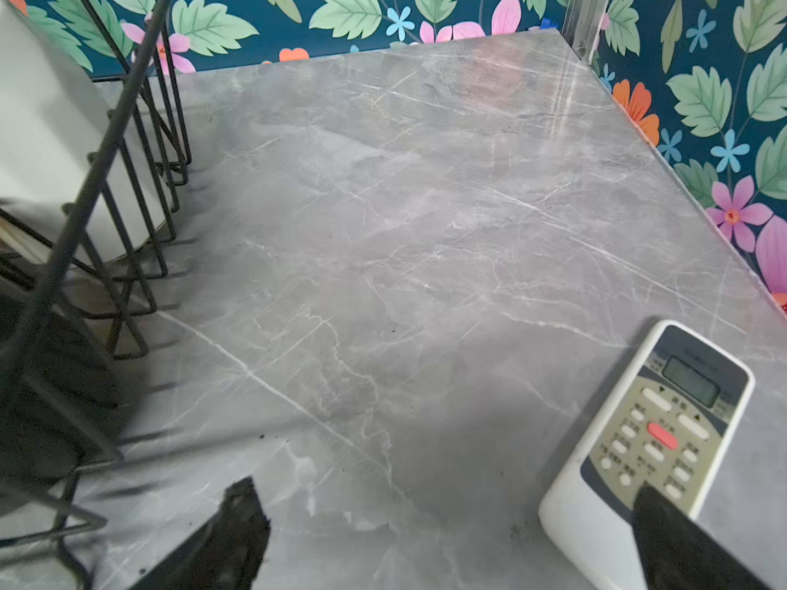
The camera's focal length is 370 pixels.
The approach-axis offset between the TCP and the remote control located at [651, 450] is 6 cm.
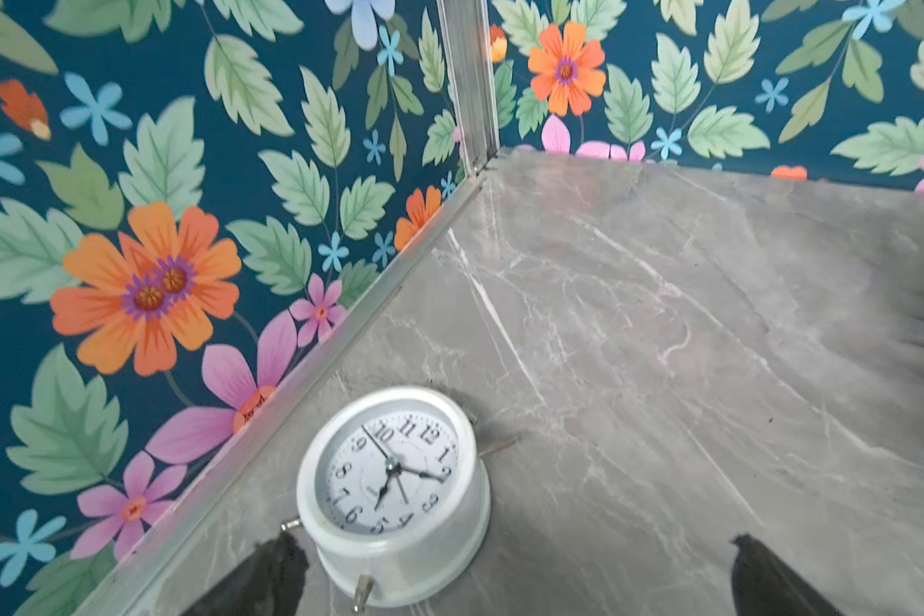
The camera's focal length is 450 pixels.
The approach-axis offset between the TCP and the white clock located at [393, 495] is 8 cm.
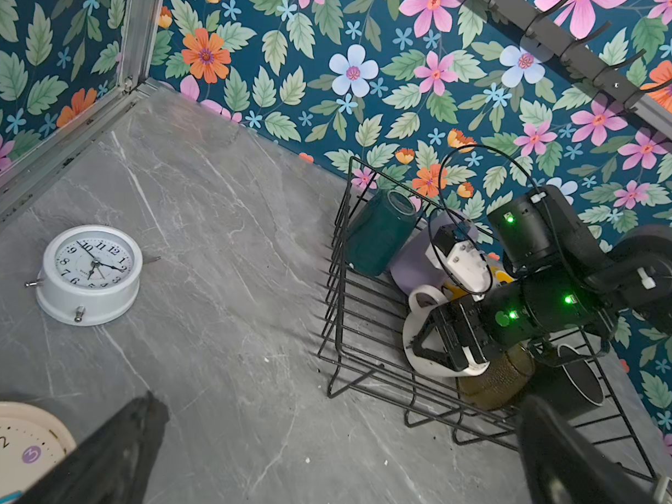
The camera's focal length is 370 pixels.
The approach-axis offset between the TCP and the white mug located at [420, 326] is 30 cm.
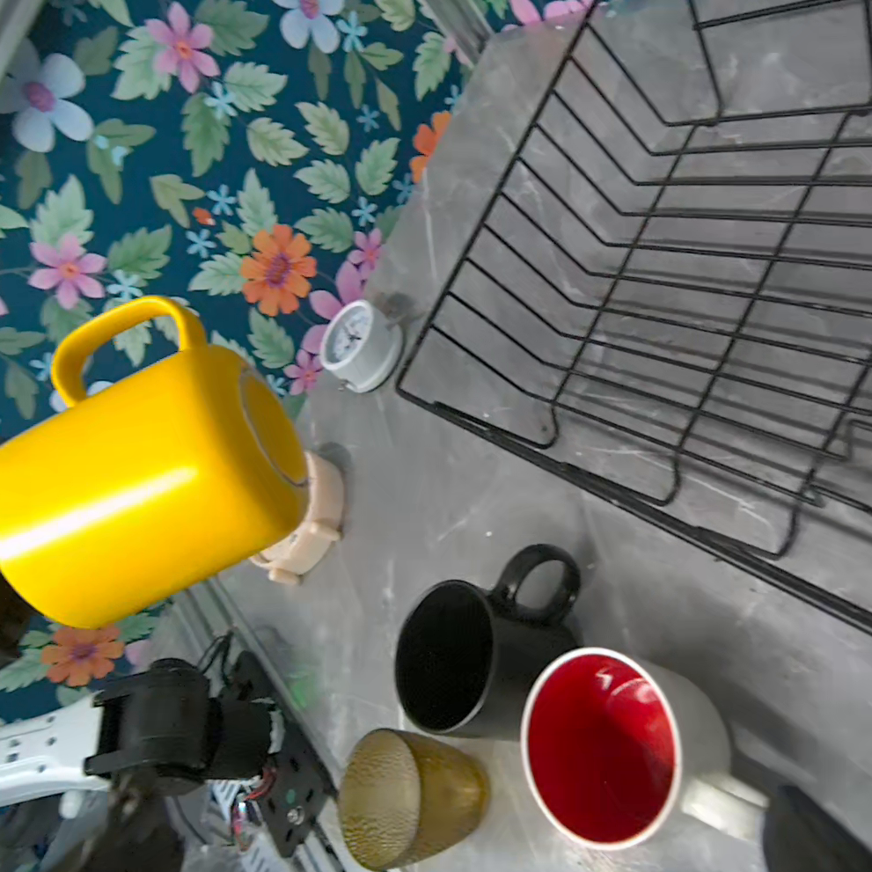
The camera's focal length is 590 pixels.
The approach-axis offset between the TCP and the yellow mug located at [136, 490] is 12 cm.
